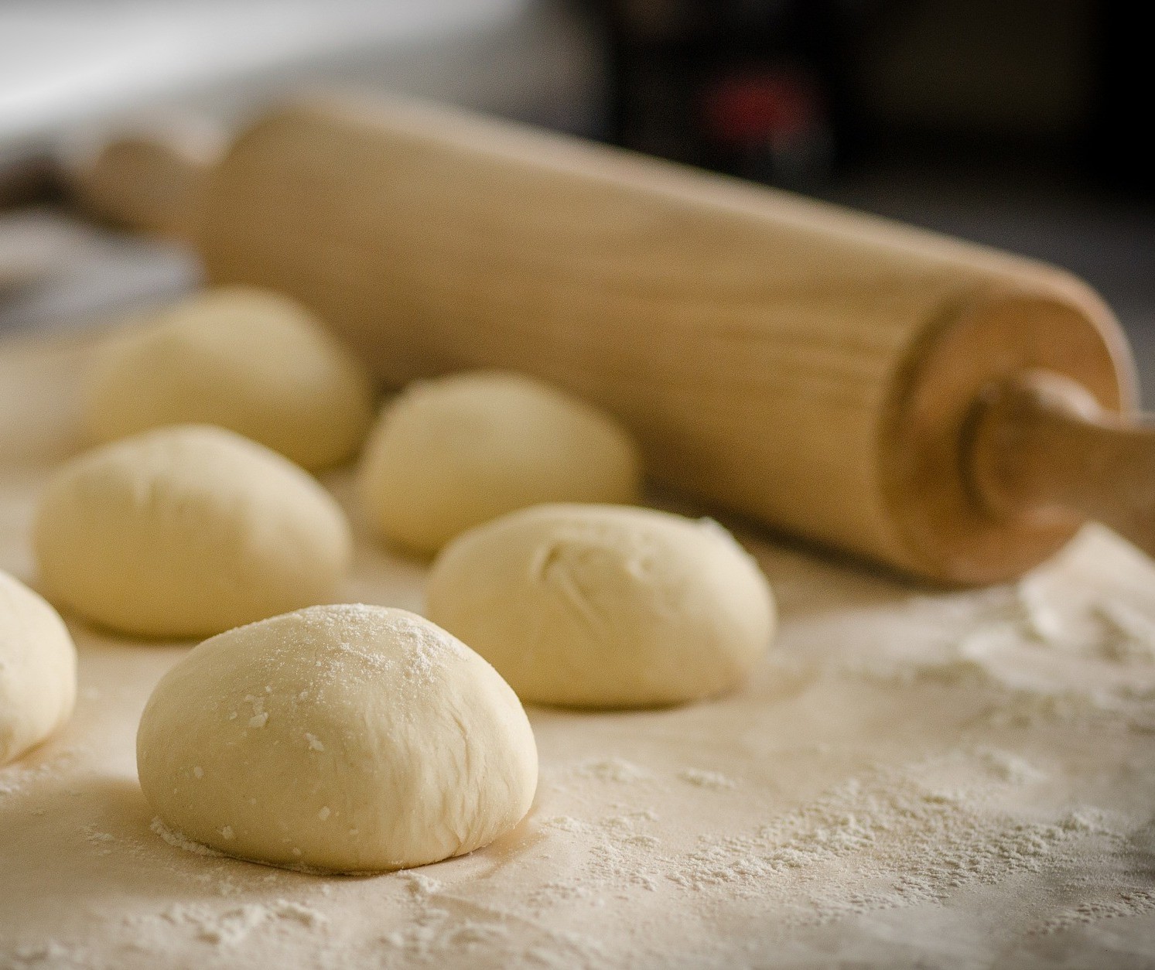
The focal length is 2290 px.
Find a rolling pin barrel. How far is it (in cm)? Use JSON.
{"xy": [672, 315], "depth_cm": 52.9}
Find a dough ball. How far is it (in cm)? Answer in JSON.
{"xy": [337, 744], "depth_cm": 37.1}
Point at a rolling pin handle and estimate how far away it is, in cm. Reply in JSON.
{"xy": [149, 175], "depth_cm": 67.6}
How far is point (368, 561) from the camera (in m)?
0.51
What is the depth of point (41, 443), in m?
0.58
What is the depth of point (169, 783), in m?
0.38
